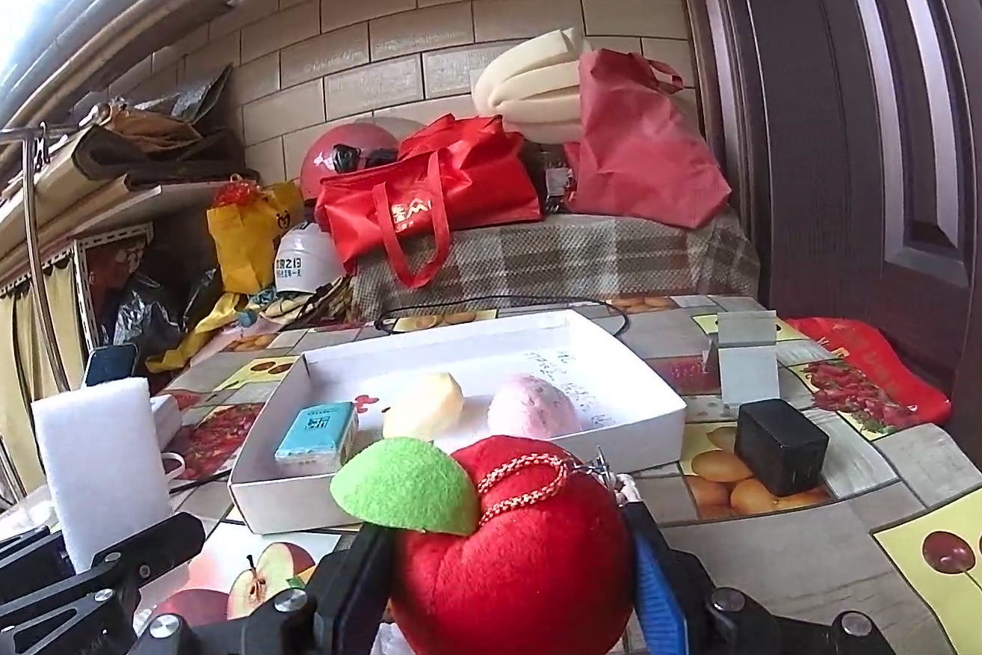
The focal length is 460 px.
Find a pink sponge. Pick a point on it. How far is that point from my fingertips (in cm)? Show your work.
Where the fingertips would meet: at (514, 518), depth ≈ 12.9 cm
Pink sponge: at (525, 408), depth ≈ 27.9 cm
Ahead = object depth - fingertip depth = 27.9 - 12.9 = 15.0 cm
Right of the fingertips ≈ 0.8 cm
Down from the fingertips ≈ -2.6 cm
Straight-line distance = √(ahead² + right² + down²) = √(15.0² + 0.8² + (-2.6)²) = 15.2 cm
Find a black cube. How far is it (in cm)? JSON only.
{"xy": [778, 443], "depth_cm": 24.6}
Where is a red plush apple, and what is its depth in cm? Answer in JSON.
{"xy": [513, 608], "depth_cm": 8.7}
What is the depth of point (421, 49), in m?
0.91
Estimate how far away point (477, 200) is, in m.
0.73
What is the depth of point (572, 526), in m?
0.10
